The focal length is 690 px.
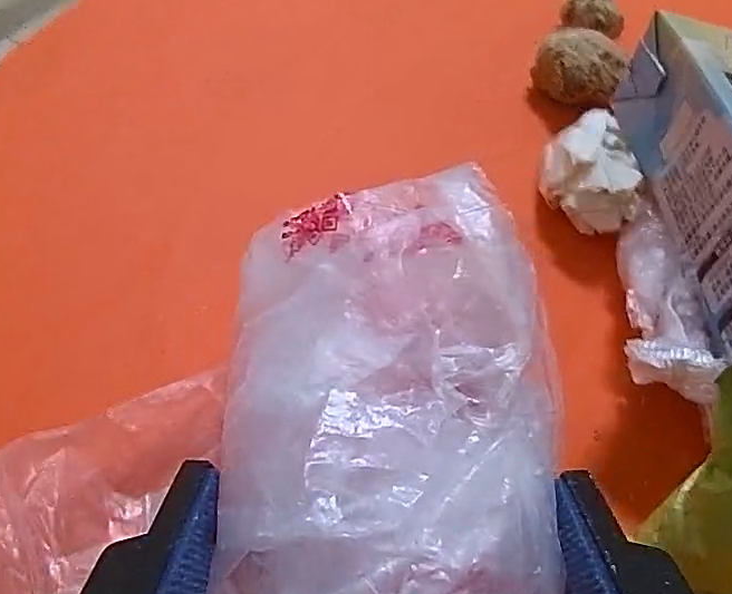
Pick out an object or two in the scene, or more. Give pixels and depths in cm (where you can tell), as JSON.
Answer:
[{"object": "crumpled clear plastic bag", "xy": [393, 419]}, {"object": "white paper ball", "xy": [589, 172], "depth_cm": 21.1}]

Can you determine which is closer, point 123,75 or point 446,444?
point 446,444

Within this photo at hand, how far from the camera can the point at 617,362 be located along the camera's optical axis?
188 millimetres

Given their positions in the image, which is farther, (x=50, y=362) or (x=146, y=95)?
(x=146, y=95)

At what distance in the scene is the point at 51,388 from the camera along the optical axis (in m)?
0.161

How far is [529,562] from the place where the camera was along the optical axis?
0.358ft

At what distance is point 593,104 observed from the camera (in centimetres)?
25.2

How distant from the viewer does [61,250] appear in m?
0.184

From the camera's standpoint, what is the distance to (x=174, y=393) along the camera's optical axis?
15.8cm

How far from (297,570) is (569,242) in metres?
0.143

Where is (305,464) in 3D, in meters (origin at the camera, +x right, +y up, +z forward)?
(-0.010, -0.028, 0.114)

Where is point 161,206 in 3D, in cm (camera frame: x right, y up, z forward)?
(-5.9, 2.6, 19.6)

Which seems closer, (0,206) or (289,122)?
(0,206)

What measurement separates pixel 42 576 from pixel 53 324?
65mm

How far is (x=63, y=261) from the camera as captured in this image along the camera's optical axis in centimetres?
18.2

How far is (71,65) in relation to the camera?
235mm

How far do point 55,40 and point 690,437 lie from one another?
0.263 metres

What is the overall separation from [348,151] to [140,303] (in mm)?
83
